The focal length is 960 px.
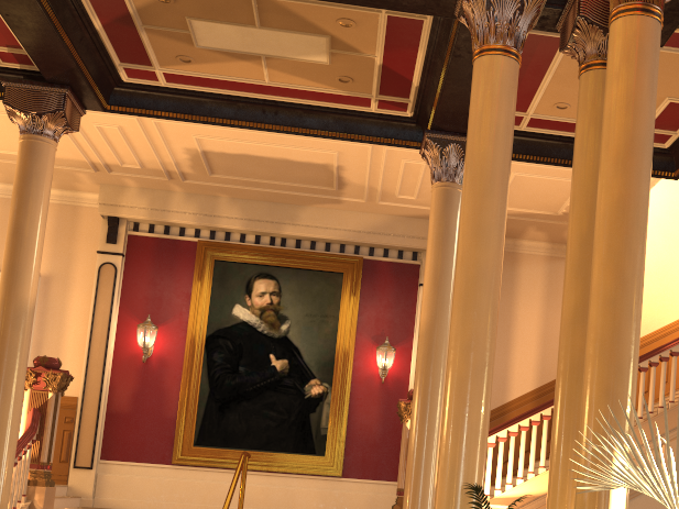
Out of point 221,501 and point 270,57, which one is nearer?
point 270,57

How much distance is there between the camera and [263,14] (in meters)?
9.16

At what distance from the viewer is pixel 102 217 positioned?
15256mm

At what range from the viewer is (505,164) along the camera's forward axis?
7175 mm

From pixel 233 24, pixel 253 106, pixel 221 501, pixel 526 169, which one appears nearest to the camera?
pixel 233 24

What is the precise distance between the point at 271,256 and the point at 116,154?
2.79 meters

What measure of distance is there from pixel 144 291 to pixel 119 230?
100 centimetres

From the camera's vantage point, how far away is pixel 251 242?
606 inches

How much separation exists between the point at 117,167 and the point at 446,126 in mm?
5821

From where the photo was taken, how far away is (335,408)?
14686 millimetres

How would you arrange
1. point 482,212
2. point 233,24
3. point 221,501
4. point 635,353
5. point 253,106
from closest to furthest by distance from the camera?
point 635,353, point 482,212, point 233,24, point 253,106, point 221,501

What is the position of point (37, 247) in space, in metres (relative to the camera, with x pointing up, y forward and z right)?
(0.02, 10.35, -3.03)

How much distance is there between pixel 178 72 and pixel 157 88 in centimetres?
52

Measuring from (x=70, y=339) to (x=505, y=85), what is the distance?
389 inches

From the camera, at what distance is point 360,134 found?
434 inches

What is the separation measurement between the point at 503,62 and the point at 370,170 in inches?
233

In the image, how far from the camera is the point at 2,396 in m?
9.88

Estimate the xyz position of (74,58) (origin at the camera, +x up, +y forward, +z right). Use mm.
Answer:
(1796, 9887, -2489)

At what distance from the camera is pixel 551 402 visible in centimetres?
1120

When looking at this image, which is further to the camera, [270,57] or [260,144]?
[260,144]

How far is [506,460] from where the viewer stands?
14.7m

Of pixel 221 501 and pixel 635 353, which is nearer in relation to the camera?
pixel 635 353

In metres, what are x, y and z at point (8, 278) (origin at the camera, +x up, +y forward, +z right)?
(-0.29, 10.17, -3.27)
